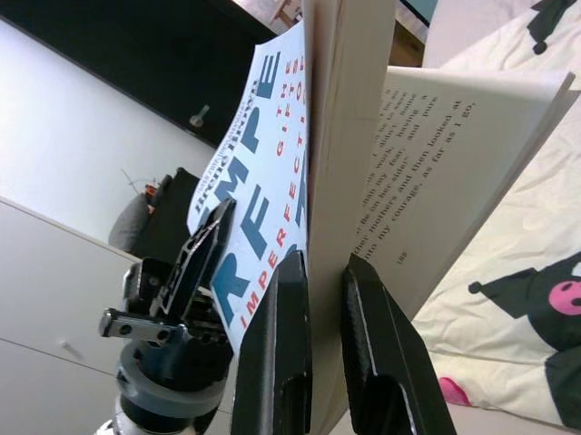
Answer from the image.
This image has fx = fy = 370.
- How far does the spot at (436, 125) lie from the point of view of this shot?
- 5.4 in
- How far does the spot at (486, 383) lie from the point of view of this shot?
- 17.7 in
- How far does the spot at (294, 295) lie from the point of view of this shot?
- 3.1 in
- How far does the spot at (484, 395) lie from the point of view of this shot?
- 17.7 in
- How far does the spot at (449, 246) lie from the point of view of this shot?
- 4.8 in
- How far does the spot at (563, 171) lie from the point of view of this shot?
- 18.5 in
